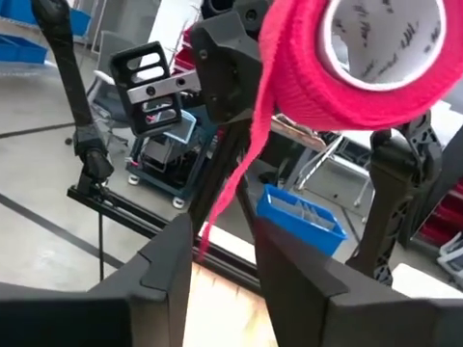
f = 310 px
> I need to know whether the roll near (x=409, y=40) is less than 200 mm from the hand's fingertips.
yes
